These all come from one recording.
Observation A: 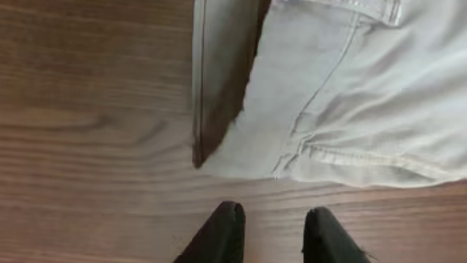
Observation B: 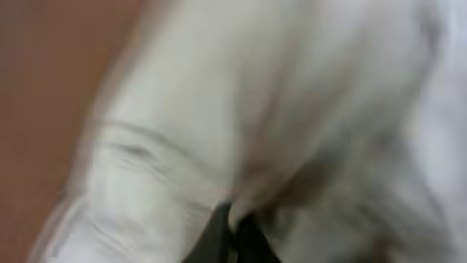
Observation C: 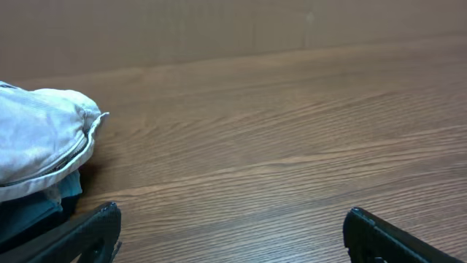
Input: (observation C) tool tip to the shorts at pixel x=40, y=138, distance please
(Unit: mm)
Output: 183 millimetres
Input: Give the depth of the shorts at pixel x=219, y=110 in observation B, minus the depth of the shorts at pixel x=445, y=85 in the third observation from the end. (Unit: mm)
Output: -75 millimetres
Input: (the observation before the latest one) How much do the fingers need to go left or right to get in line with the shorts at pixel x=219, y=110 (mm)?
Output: 10 millimetres to the left
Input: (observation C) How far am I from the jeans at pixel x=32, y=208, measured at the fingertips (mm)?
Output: 219 millimetres
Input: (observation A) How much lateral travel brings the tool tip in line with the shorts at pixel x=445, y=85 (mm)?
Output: 99 millimetres to the right
